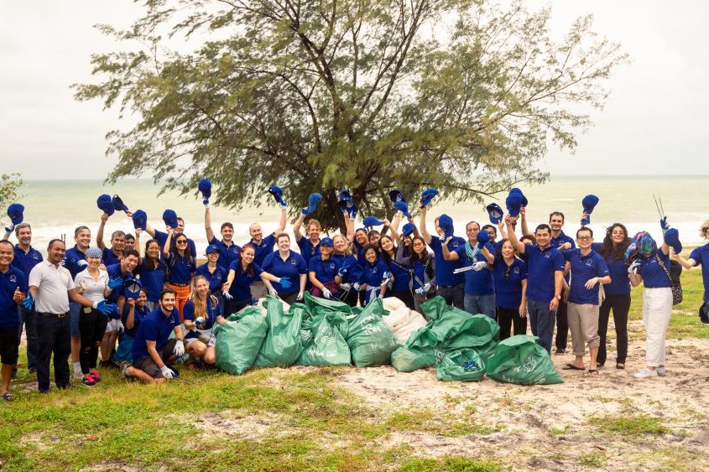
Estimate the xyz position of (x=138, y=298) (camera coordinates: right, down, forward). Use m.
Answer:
(-2.09, 0.60, 6.54)

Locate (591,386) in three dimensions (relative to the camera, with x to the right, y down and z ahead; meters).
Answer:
(2.11, 1.34, 5.83)

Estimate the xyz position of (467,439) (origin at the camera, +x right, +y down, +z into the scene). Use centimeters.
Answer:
(79, 142, 460)

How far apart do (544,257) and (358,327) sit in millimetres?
1984

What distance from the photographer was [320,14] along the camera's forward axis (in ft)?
38.7

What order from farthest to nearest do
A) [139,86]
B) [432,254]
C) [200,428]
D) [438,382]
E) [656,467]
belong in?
[139,86], [432,254], [438,382], [200,428], [656,467]

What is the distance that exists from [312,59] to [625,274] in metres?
7.34

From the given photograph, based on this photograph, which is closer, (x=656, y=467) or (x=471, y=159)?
(x=656, y=467)

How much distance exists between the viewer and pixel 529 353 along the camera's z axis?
19.5 ft

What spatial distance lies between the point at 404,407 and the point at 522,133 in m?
8.02

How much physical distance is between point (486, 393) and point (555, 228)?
2.00 m

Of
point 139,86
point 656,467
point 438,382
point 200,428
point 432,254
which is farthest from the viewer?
point 139,86

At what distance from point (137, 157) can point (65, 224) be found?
103 feet

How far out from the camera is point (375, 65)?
493 inches

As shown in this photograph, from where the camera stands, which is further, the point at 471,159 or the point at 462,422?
the point at 471,159

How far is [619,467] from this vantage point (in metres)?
4.06

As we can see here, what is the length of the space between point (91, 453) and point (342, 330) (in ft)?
9.69

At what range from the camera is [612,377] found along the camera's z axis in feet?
20.1

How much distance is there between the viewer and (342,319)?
6.98 meters

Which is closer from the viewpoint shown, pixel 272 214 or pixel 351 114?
pixel 351 114

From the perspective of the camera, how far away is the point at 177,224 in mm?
7493

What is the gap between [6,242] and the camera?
5.78 m

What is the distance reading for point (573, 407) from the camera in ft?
17.2
